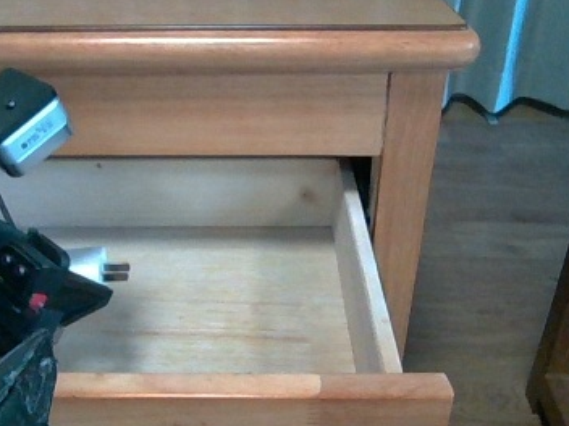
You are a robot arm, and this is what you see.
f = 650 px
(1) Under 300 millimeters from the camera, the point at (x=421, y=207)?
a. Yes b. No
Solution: b.
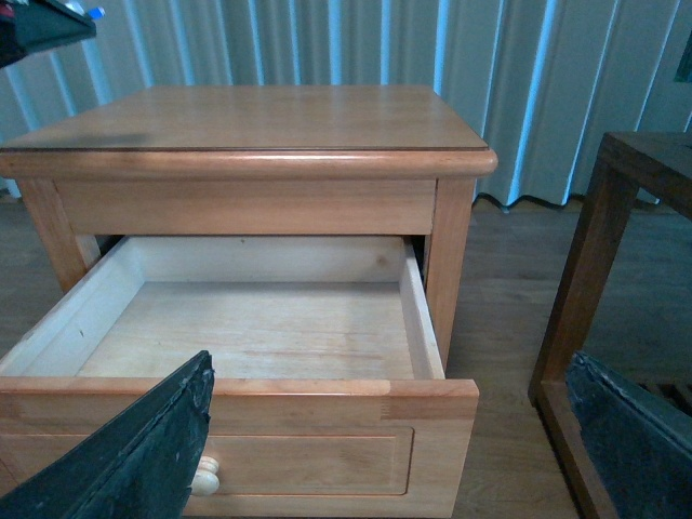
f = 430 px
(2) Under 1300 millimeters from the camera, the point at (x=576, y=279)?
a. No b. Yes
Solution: b.
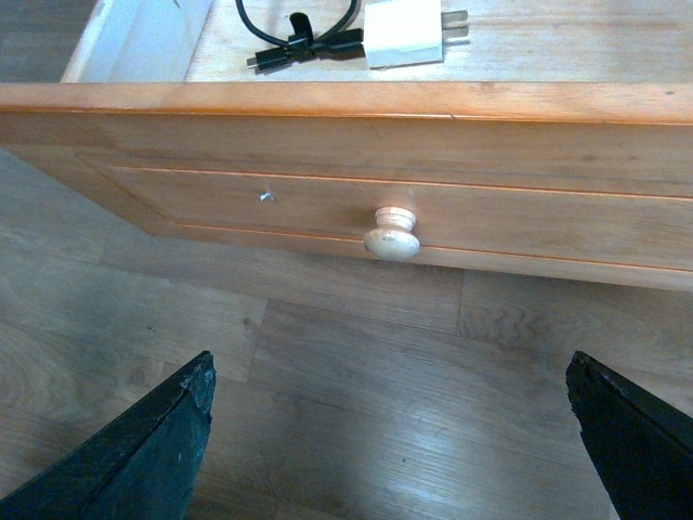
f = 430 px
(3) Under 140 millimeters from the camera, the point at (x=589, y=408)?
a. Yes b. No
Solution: a.
